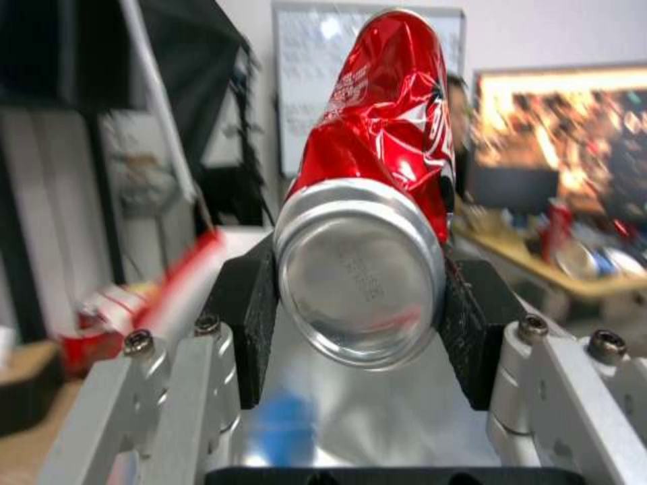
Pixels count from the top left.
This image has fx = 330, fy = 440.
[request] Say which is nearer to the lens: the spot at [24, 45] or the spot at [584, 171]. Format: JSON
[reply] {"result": "spot at [24, 45]"}
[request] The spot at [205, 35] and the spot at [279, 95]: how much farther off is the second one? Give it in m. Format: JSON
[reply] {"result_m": 1.17}
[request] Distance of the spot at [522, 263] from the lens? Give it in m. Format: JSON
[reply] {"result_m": 1.12}
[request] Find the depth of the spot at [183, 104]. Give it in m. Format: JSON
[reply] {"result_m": 1.08}
